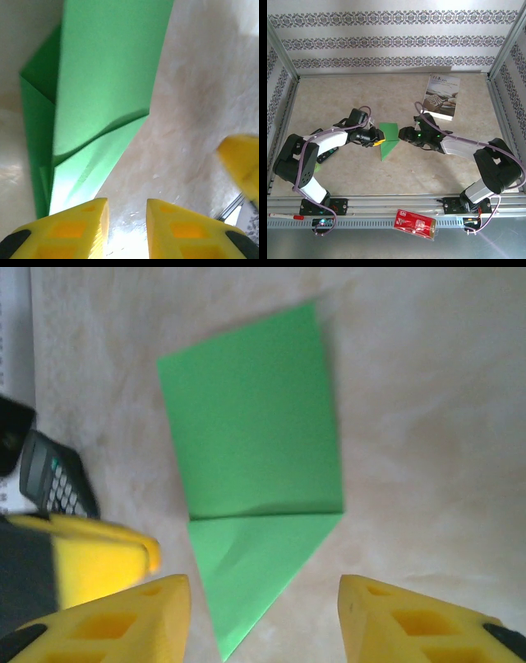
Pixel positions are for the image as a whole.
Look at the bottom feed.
Work out how far left or right the dark calculator @ (50,477) is from the claw. Taken left-right from the claw, the dark calculator @ (50,477) is located 25.9 centimetres to the left.
Given the gripper's current pointing direction, how far ahead of the fingertips is the dark calculator @ (50,477)? For the fingertips to be even with the dark calculator @ (50,477), the arm must advance 28.1 centimetres.
